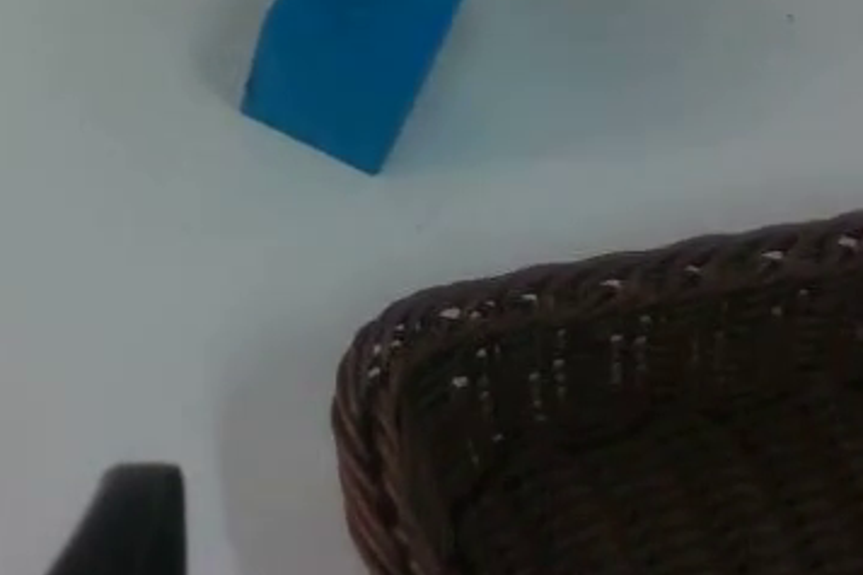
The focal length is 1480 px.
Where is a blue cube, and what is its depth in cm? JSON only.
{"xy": [354, 42], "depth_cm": 42.6}
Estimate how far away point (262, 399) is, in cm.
41.9
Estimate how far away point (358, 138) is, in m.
0.447
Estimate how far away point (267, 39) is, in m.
0.426
